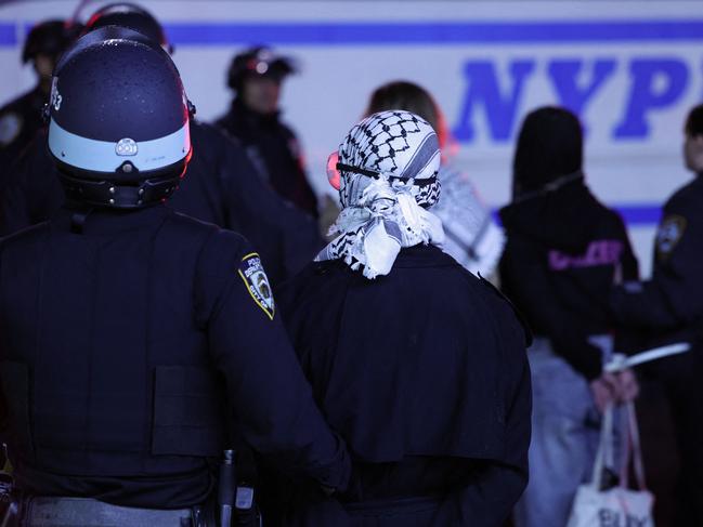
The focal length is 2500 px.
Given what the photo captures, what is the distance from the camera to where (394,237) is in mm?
4871

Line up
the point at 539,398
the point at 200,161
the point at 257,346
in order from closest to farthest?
the point at 257,346 < the point at 200,161 < the point at 539,398

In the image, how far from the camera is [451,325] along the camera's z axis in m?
4.92

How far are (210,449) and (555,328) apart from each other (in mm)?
3281

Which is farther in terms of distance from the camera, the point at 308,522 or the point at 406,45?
the point at 406,45

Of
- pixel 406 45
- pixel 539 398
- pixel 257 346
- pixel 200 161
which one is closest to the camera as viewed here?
pixel 257 346

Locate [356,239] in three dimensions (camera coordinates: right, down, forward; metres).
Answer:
(0.01, -0.05, 4.95)

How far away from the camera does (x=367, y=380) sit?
16.0 feet

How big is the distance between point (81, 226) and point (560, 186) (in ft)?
11.7

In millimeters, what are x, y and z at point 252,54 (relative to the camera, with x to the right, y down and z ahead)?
(-456, -967, 11570)

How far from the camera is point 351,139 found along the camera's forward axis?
204 inches

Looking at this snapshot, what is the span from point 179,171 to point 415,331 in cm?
58

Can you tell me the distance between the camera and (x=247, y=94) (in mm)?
11445

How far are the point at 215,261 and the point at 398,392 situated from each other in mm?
544

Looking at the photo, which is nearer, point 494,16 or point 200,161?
point 200,161

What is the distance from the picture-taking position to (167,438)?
4.53 m

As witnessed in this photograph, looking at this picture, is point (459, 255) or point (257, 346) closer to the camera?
point (257, 346)

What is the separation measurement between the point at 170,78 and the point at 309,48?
27.5ft

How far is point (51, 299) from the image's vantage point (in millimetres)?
4523

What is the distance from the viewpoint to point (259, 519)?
16.2 feet

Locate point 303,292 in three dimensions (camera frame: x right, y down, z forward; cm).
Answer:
(-10, 6, 514)

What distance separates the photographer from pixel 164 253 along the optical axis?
4.52m

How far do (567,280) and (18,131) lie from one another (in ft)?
7.70
